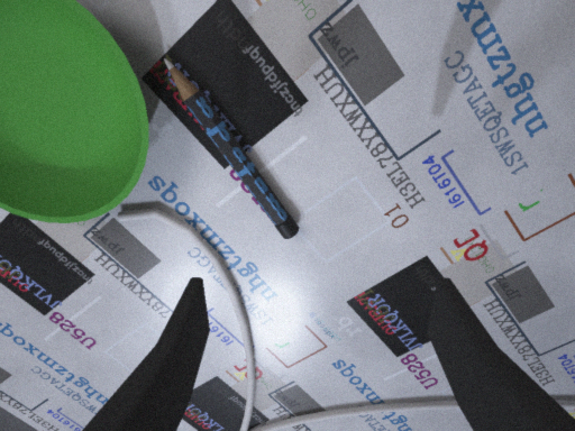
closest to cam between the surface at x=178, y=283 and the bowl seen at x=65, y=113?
the bowl seen at x=65, y=113
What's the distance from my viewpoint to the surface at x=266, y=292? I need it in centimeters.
roughly 21.1 centimeters
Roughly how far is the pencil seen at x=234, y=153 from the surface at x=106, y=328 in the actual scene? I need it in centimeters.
roughly 14.5 centimeters
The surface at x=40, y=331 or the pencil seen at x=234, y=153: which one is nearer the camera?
the pencil seen at x=234, y=153
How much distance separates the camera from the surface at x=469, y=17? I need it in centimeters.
roughly 14.6 centimeters
